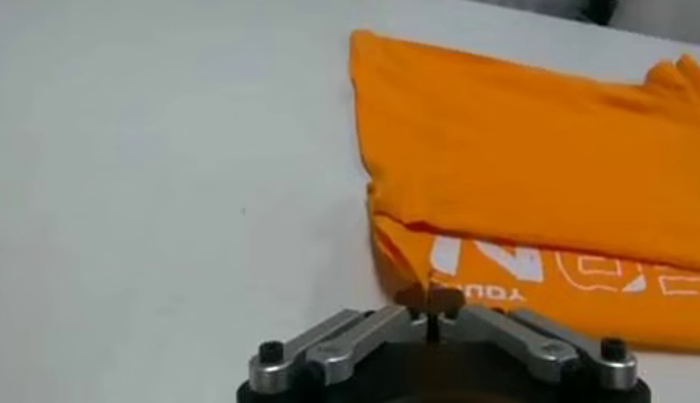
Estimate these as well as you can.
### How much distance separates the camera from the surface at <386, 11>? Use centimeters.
roughly 53.0 centimeters

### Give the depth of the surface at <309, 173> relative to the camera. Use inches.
roughly 12.3 inches

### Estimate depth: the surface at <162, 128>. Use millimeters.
roughly 322 millimeters

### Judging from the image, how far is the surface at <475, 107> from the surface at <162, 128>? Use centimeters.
roughly 22.7 centimeters

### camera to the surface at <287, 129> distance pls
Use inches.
roughly 13.4 inches

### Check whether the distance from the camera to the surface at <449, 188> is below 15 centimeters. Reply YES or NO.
NO

